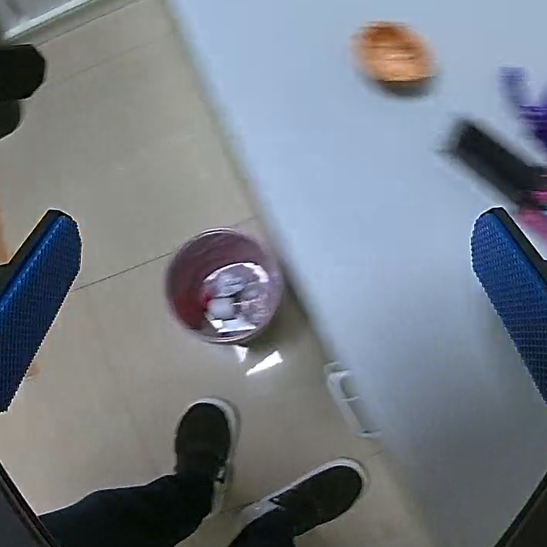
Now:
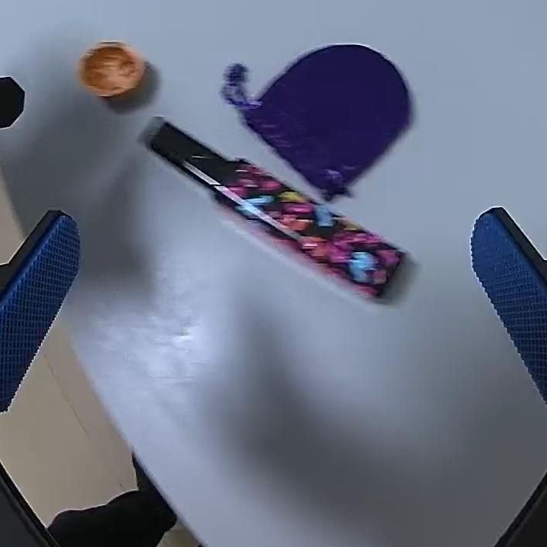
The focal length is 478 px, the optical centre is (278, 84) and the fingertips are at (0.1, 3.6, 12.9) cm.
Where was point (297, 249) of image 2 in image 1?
out of view
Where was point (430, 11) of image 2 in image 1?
out of view
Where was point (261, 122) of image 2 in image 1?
out of view
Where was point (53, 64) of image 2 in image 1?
[289, 33]
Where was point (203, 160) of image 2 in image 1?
[512, 163]
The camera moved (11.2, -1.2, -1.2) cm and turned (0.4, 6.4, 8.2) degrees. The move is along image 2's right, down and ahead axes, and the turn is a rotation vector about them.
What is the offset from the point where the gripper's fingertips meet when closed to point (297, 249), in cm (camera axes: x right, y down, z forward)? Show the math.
In image 1: out of view, so can't triangulate
Estimated depth ~ 17.8 cm
Right of the camera ~ 0.7 cm
Down from the camera ~ 6.4 cm
From the fingertips = (right, down, depth) - fingertips = (0.7, 6.4, 17.8) - (0.1, 3.6, 12.9) = (0.6, 2.8, 4.9) cm
Would closing now pinch that exact spot? no
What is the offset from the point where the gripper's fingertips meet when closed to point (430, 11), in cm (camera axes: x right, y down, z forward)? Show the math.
In image 1: out of view, so can't triangulate
Estimated depth ~ 25.9 cm
Right of the camera ~ 8.6 cm
Down from the camera ~ -4.1 cm
From the fingertips = (right, down, depth) - fingertips = (8.6, -4.1, 25.9) - (0.1, 3.6, 12.9) = (8.5, -7.7, 13.0) cm
Would closing now pinch that exact spot? no
